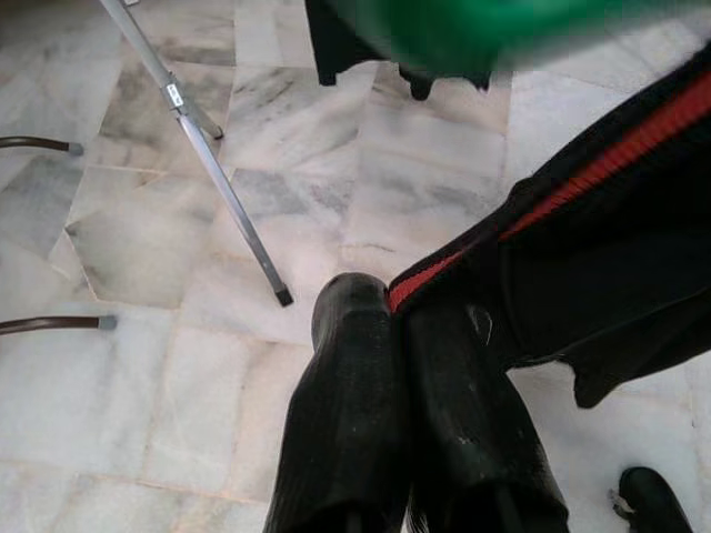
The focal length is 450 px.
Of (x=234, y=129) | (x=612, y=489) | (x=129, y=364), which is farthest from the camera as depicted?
(x=234, y=129)

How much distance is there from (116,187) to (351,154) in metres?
0.508

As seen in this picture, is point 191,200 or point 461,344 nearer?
point 461,344

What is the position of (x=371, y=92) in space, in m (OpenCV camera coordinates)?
(0.028, -0.394, 1.018)

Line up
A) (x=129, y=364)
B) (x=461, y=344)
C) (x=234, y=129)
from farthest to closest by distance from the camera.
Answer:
(x=234, y=129), (x=129, y=364), (x=461, y=344)

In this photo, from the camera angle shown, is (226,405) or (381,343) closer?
(381,343)

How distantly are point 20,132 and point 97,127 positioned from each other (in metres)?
0.189

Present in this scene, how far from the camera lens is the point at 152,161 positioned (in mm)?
977

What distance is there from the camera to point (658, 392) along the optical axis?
692mm

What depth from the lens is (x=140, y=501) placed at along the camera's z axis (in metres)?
0.691

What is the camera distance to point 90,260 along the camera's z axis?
0.881 meters

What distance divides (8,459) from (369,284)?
36.64 inches

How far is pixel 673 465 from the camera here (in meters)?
0.640

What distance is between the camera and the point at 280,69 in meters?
1.075

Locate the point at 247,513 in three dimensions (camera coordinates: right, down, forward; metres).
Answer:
(-0.169, 0.374, 0.674)

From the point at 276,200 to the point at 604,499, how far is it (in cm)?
74.6

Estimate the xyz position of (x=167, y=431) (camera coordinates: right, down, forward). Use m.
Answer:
(-0.315, 0.272, 0.733)

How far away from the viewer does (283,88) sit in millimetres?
1046

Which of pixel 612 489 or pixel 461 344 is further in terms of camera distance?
pixel 612 489

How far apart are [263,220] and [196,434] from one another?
0.406 meters

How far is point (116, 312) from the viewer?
82.9 cm

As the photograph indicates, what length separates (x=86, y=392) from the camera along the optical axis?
772 millimetres

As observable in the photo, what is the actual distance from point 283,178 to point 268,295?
10.31 inches
